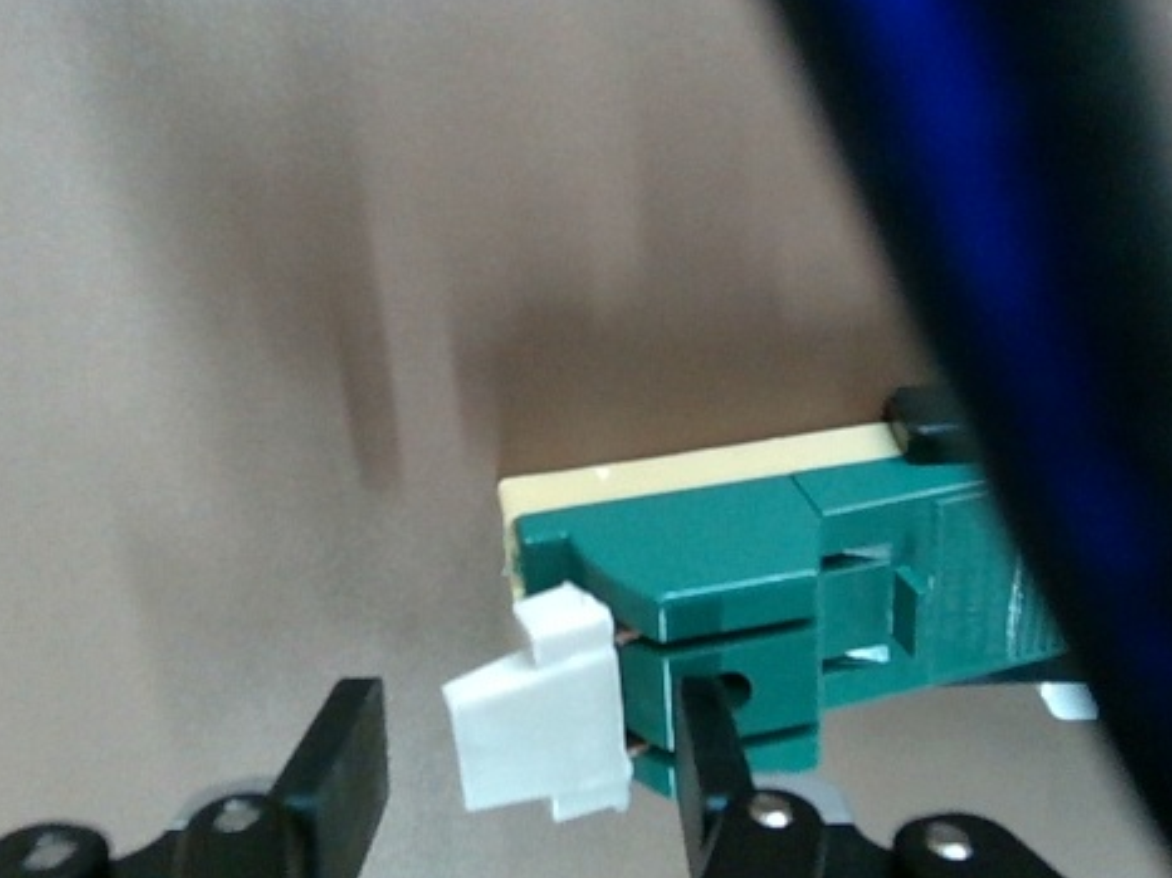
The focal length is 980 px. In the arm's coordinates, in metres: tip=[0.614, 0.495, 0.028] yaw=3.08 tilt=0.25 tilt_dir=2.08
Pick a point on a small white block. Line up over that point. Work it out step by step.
Small white block: pixel (534, 740)
Spot straight below the gripper: (525, 735)
Offset right in the picture ≈ 0.000 m
Offset up in the picture ≈ 0.010 m
Picture right, in the arm's axes = (cos(yaw), sin(yaw)) = (cos(3.08), sin(3.08)) = (-0.998, 0.062)
Picture up, in the arm's axes = (-sin(yaw), cos(yaw)) = (-0.062, -0.998)
Move = offset right × picture right + offset up × picture up = 0.000 × (-0.998, 0.062) + 0.010 × (-0.062, -0.998) = (-0.001, -0.010) m
Goal = tip + move = (0.614, 0.495) + (-0.001, -0.010) = (0.613, 0.485) m
Length of the move = √((-0.001)² + (-0.010)²) = 0.010 m
Already lined up (within 0.02 m)? 0.010 < 0.02, so yes
